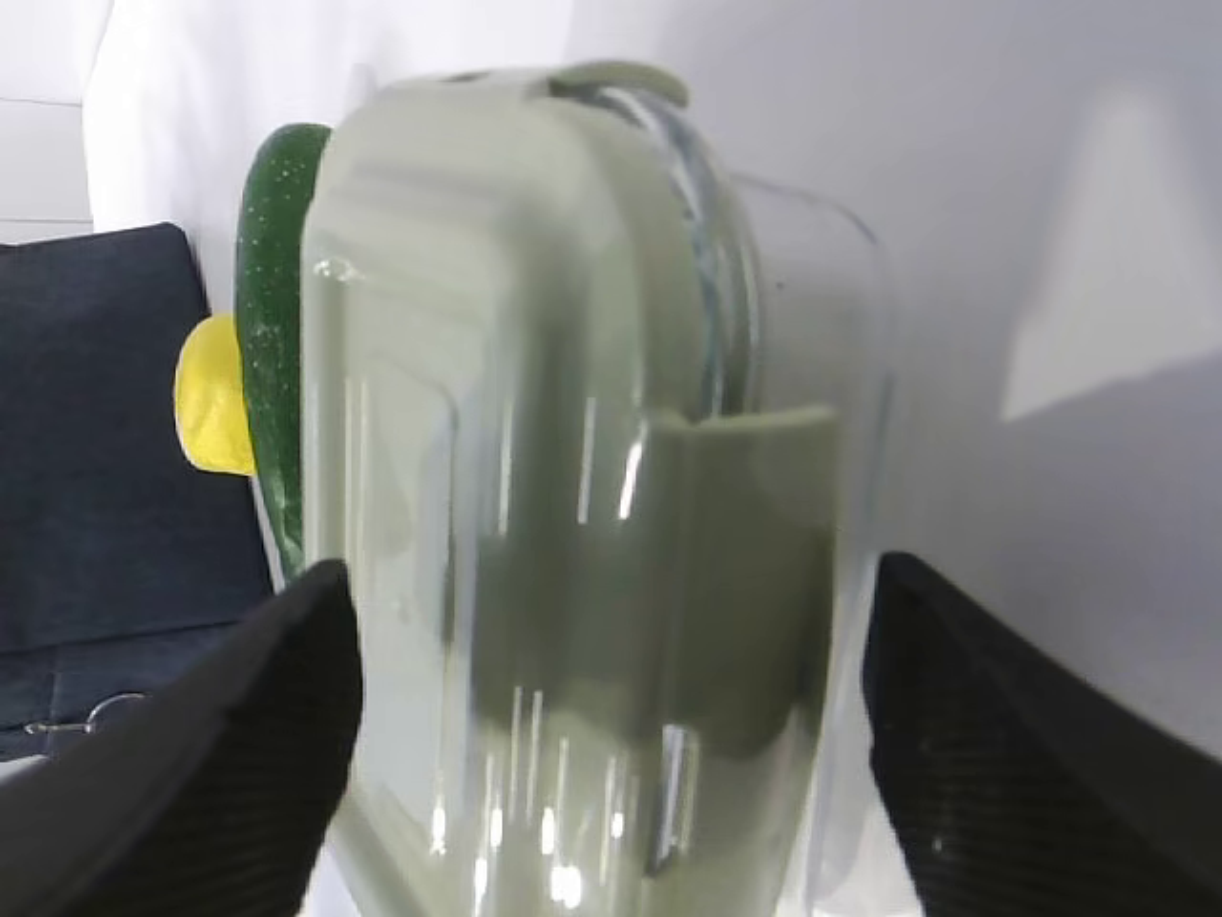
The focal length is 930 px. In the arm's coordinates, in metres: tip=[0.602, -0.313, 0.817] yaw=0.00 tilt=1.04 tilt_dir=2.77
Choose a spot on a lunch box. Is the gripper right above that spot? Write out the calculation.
Lunch box: pixel (575, 537)
Spot straight below the gripper: (606, 620)
Error right in the picture ≈ 0.017 m, after correcting for the viewing angle (in raw pixels, the point is left of the landing spot)
Error up in the picture ≈ 0.016 m
Picture right, in the arm's axes = (cos(yaw), sin(yaw)) = (cos(0.00), sin(0.00)) = (1.000, 0.000)
Picture up, in the arm's axes = (-sin(yaw), cos(yaw)) = (0.000, 1.000)
Move = error right · picture right + error up · picture up = 0.017 · (1.000, 0.000) + 0.016 · (0.000, 1.000) = (0.017, 0.016) m
Target = tip + move = (0.602, -0.313) + (0.017, 0.016) = (0.619, -0.297) m
Distance to move = √(0.017² + 0.016²) = 0.023 m
Lined up (within 0.02 m)? 0.023 ≥ 0.02, so no
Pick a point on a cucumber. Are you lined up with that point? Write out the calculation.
Cucumber: pixel (277, 287)
Spot straight below the gripper: (606, 620)
Error right in the picture ≈ -0.168 m
Error up in the picture ≈ 0.048 m
Picture right, in the arm's axes = (cos(yaw), sin(yaw)) = (cos(0.00), sin(0.00)) = (1.000, 0.000)
Picture up, in the arm's axes = (-sin(yaw), cos(yaw)) = (0.000, 1.000)
Move = error right · picture right + error up · picture up = -0.168 · (1.000, 0.000) + 0.048 · (0.000, 1.000) = (-0.168, 0.048) m
Target = tip + move = (0.602, -0.313) + (-0.168, 0.048) = (0.434, -0.265) m
Distance to move = √((-0.168)² + 0.048²) = 0.175 m
Lined up (within 0.02 m)? 0.175 ≥ 0.02, so no
